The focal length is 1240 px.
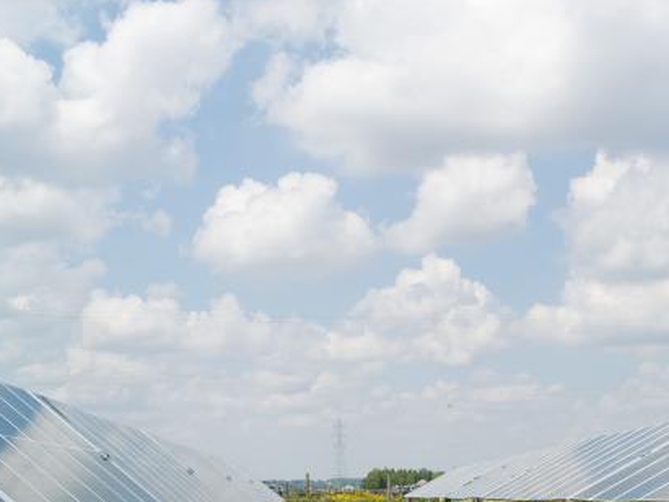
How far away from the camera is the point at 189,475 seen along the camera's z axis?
75.6 ft

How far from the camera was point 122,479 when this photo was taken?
14569 millimetres

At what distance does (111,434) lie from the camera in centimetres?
2012

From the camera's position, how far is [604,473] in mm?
15169
